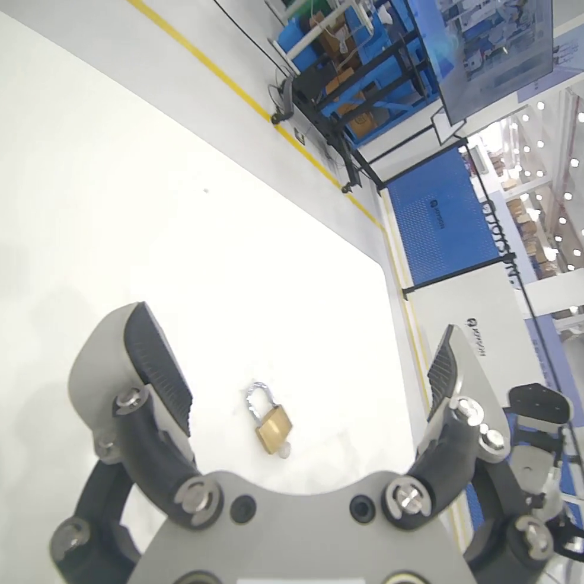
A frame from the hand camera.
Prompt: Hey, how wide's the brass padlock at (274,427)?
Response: 3.6 centimetres

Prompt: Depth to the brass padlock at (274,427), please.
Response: 32.2 centimetres

